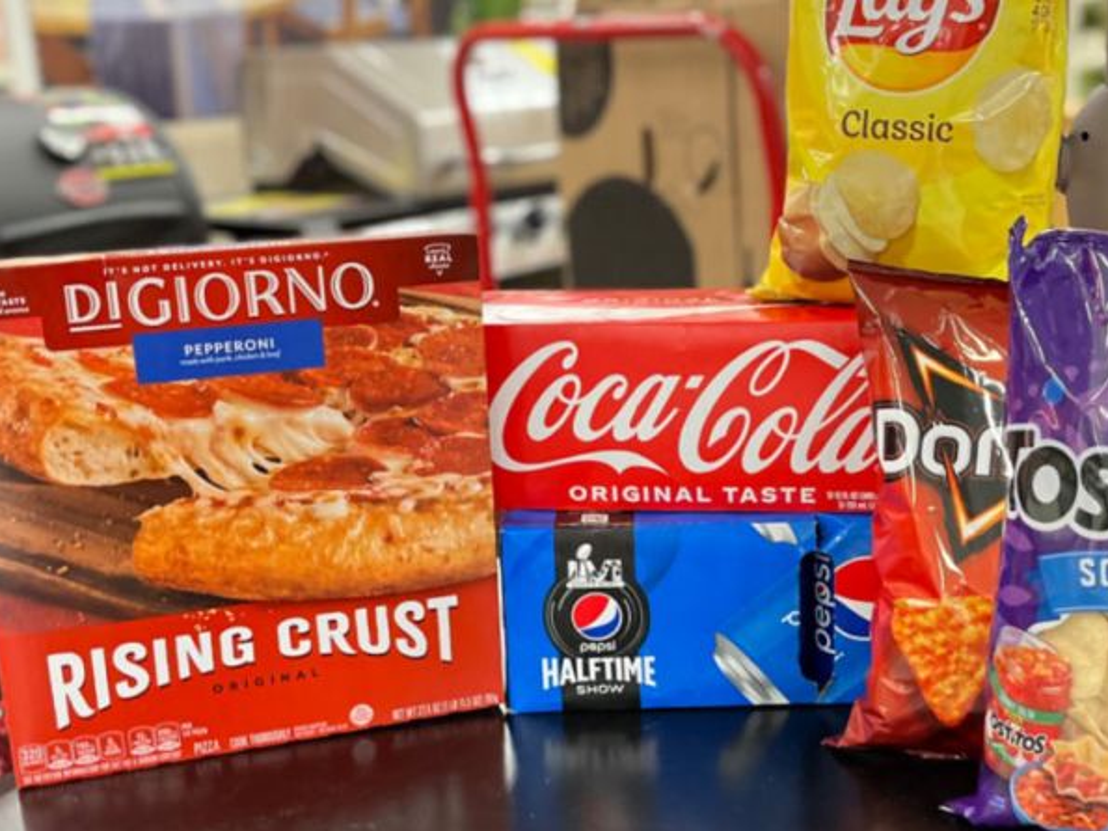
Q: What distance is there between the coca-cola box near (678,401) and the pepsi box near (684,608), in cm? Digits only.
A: 13
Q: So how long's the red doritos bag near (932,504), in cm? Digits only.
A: 28
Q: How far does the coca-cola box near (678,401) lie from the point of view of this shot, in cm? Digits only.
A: 142
